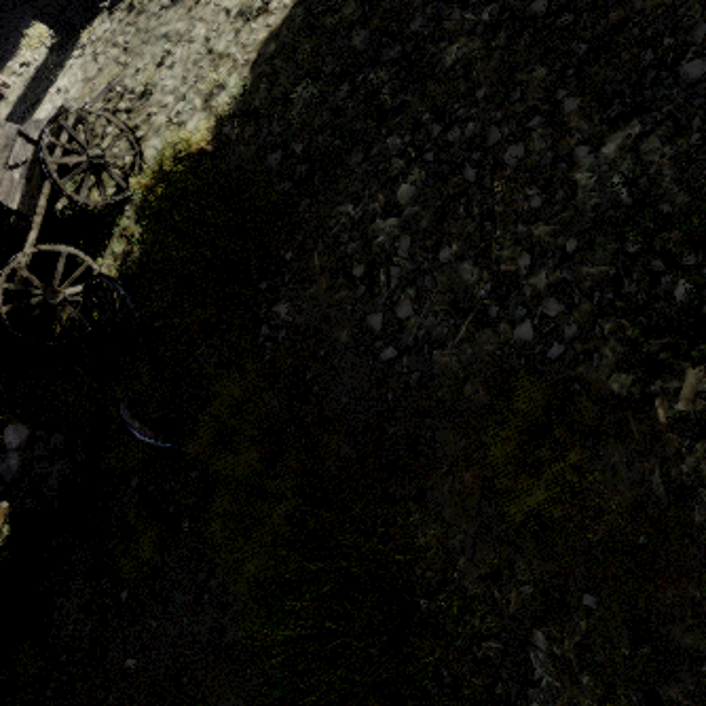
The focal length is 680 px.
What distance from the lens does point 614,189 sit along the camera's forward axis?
4.35 meters

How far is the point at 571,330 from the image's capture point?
4279 millimetres

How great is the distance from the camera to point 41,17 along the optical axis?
38.3 ft

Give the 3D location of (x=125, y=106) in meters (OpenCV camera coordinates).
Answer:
(-3.16, -3.55, 9.64)

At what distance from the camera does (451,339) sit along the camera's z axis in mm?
4968

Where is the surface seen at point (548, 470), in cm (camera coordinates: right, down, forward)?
(119, 67, 403)

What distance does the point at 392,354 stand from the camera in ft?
17.3

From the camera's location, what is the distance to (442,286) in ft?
16.9

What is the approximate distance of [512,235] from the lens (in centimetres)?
483

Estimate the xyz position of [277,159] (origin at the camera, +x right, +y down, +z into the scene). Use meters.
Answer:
(-0.74, -2.05, 6.97)

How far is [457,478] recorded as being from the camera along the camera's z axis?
463 centimetres

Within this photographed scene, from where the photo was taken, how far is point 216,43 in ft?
28.4
